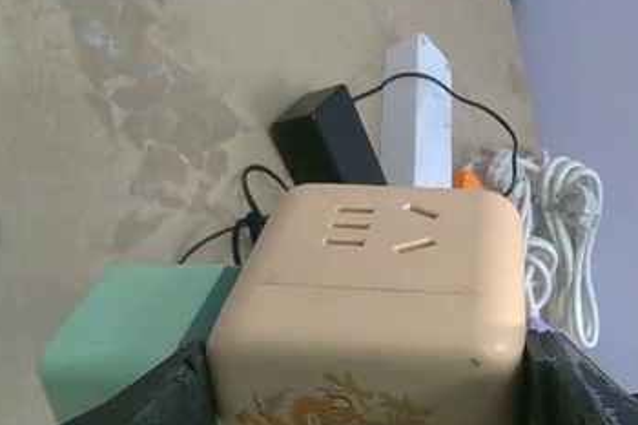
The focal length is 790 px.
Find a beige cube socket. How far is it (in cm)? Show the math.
Position in the image: (363, 354)
Endpoints: (210, 359), (517, 375)
Span in pixels = √((517 - 210)² + (375 - 359)²) = 307 px
Physical span ≈ 5.2 cm
Depth = focal length × physical span / span in pixels = 790 × 5.2 / 307 = 13.4 cm
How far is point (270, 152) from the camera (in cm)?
44.3
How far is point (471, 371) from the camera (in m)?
0.128
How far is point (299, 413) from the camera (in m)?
0.135
